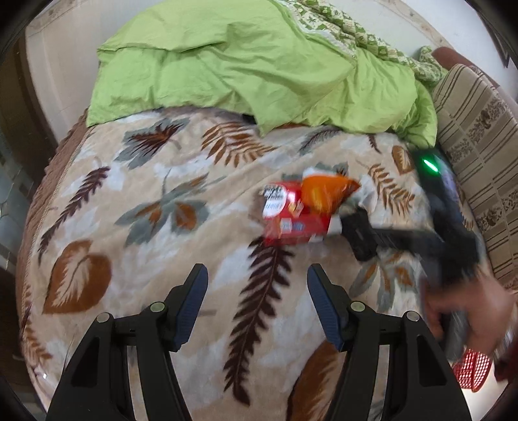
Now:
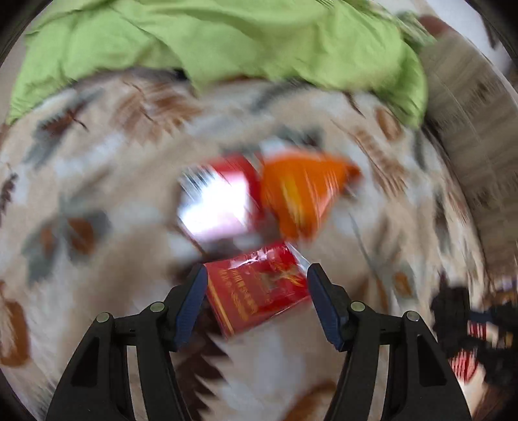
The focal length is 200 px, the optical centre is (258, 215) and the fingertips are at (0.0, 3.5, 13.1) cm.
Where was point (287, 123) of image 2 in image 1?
[323, 160]
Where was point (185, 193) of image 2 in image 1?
[267, 197]
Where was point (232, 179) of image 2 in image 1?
[292, 193]
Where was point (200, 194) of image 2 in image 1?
[277, 201]
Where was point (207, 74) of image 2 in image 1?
[269, 120]
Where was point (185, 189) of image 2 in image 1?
[266, 195]
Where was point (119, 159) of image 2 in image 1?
[210, 172]
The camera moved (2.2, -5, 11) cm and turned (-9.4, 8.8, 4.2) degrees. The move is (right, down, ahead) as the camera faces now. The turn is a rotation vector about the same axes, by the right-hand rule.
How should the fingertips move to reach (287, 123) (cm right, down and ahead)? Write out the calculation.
Match in image 1: (323, 160)
Lens distortion: small
With the camera's turn undone = (323, 160) rotated by (9.4, -8.8, -4.2) degrees = (288, 122)
Shift in x = 288 - 287 = 1 px, too small to triangulate
Depth ≈ 25.2 cm
Right of the camera ≈ 4.1 cm
Down from the camera ≈ -12.7 cm
Offset = (right, down, depth) - fingertips = (4.1, -12.7, 25.2) - (0.0, 3.5, 13.1) = (4.1, -16.2, 12.1) cm
If I closed now, would that point be between the fingertips? no
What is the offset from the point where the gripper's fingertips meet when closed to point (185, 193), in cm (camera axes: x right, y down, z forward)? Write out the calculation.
Match in image 1: (267, 197)
Lens distortion: too large to triangulate
Depth ≈ 14.1 cm
Right of the camera ≈ -5.4 cm
Down from the camera ≈ -1.6 cm
Offset = (right, down, depth) - fingertips = (-5.4, -1.6, 14.1) - (0.0, 3.5, 13.1) = (-5.4, -5.1, 1.0) cm
If I closed now, would that point be between the fingertips? no
